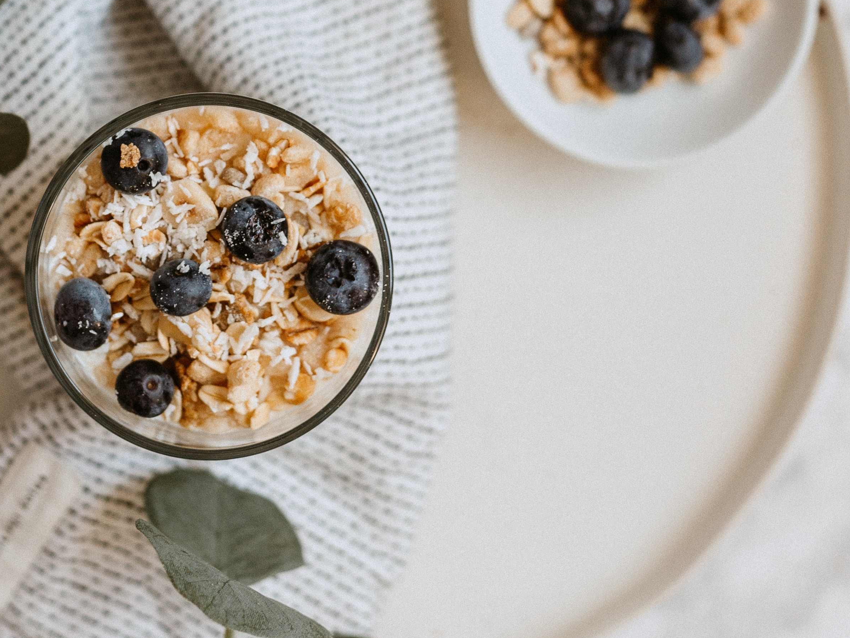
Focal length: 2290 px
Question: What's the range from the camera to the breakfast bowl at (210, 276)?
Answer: 0.467 meters.

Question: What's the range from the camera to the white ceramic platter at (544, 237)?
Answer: 0.546 meters.

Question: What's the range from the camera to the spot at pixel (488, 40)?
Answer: 0.532 meters.

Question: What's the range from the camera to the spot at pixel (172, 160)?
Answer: 0.476 meters.

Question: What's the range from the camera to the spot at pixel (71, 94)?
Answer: 0.516 meters.

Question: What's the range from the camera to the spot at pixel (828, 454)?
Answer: 0.577 meters.

